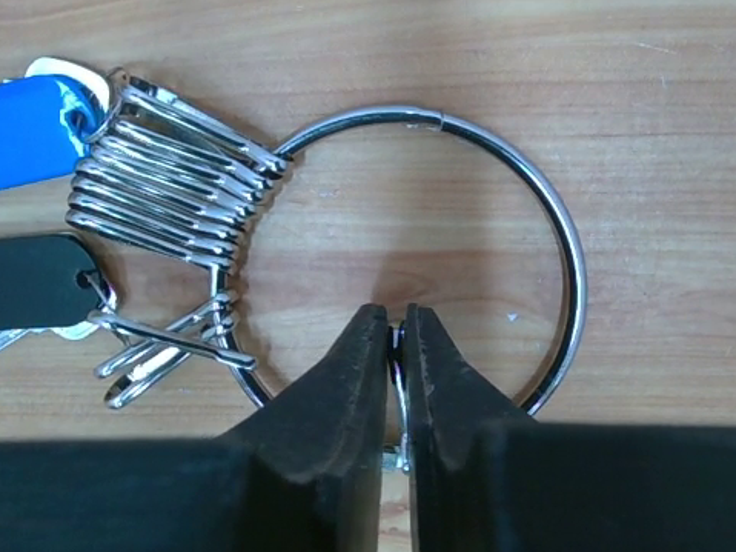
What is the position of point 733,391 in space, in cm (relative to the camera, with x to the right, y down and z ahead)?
(8.3, 2.6, 14.7)

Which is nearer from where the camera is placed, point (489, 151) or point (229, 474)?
point (229, 474)

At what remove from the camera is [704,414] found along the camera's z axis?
0.489 ft

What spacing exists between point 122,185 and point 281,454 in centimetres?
9.2

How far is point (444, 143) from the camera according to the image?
140mm

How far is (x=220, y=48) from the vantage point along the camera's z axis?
0.461 ft

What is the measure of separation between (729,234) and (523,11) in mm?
65

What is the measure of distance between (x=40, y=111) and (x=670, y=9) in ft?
0.439

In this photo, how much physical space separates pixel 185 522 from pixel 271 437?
0.150ft

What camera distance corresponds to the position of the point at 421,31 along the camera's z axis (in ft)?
0.440

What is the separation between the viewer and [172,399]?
0.166 meters

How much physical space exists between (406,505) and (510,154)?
0.090 m

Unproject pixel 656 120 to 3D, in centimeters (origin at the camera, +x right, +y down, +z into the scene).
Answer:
(6.0, -3.2, 13.3)

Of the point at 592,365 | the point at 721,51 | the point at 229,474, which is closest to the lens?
the point at 229,474

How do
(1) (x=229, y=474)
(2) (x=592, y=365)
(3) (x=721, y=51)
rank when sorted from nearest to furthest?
1. (1) (x=229, y=474)
2. (3) (x=721, y=51)
3. (2) (x=592, y=365)

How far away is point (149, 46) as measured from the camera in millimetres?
143

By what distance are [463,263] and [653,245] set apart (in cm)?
4.1

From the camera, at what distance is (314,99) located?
0.141 m

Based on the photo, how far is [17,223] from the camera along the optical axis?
15.9 cm

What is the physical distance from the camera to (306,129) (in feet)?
0.464

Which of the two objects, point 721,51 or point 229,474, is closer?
point 229,474

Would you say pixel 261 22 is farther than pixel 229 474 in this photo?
Yes

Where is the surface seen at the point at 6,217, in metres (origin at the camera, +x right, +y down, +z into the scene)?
(-0.085, -0.014, 0.158)
